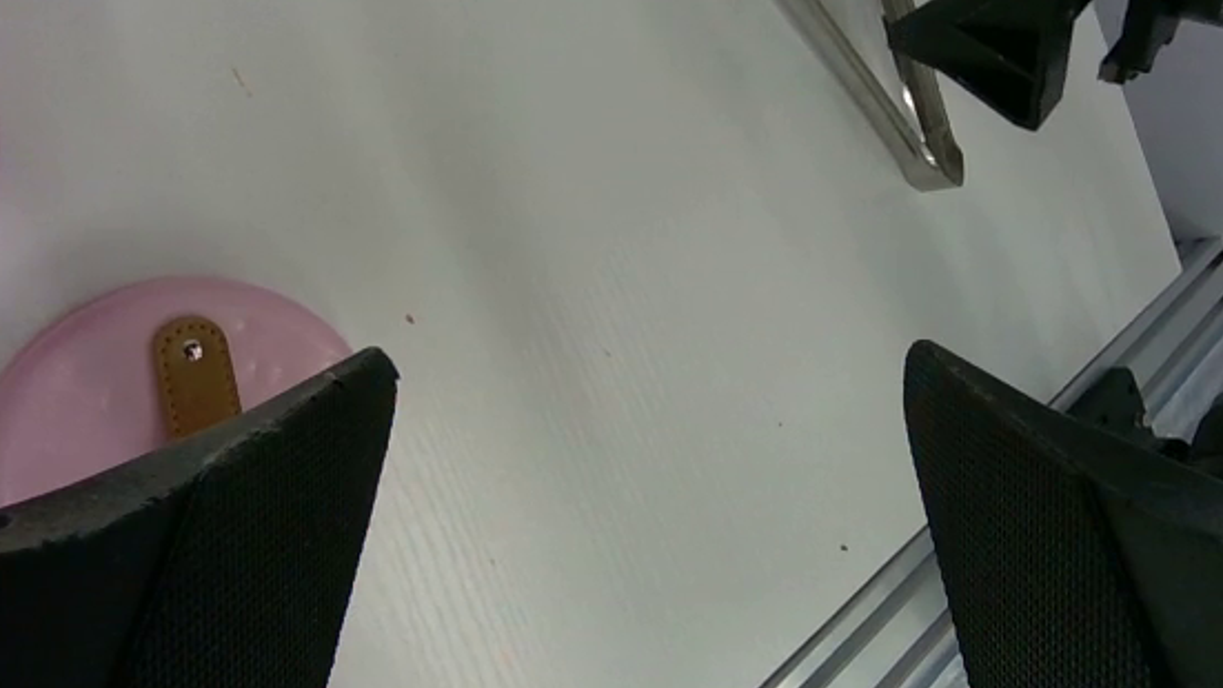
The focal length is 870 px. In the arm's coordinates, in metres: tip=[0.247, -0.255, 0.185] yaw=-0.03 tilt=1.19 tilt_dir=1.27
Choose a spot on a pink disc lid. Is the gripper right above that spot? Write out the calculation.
Pink disc lid: pixel (72, 411)
Where the gripper would land: (351, 409)
Error right in the image: about -0.079 m
Error up in the image: about -0.004 m
Image right, in the arm's axes = (cos(yaw), sin(yaw)) = (cos(-0.03), sin(-0.03)) = (1.000, -0.030)
Image up, in the arm's axes = (-sin(yaw), cos(yaw)) = (0.030, 1.000)
Move = error right * image right + error up * image up = -0.079 * (1.000, -0.030) + (-0.004) * (0.030, 1.000) = (-0.079, -0.002) m
New position = tip + move = (0.247, -0.255) + (-0.079, -0.002) = (0.168, -0.257) m
Length of the move = sqrt((-0.079)^2 + (-0.002)^2) = 0.079 m
Lined up (within 0.02 m)? 0.079 >= 0.02, so no
